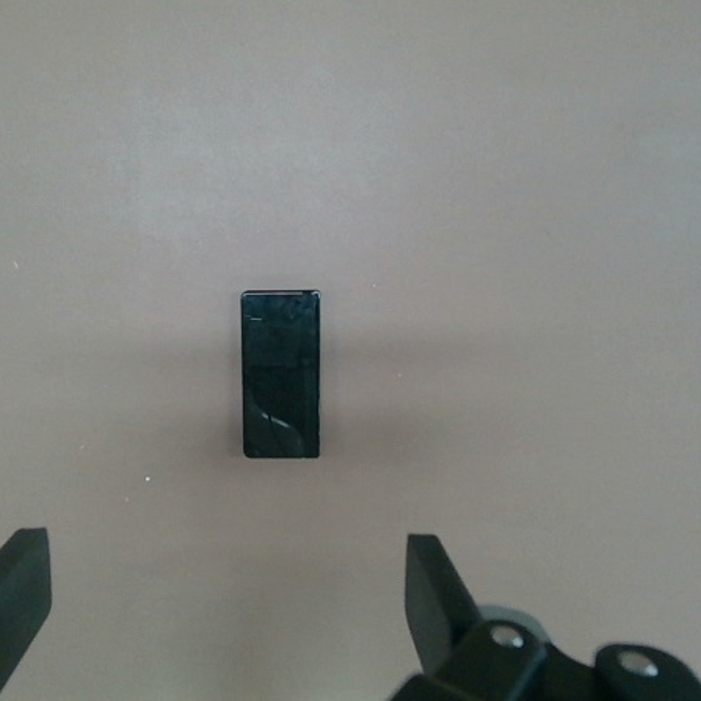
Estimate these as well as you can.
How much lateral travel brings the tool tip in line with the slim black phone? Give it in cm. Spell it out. Two centimetres right
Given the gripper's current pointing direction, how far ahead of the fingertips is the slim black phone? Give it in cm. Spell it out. Thirty-nine centimetres
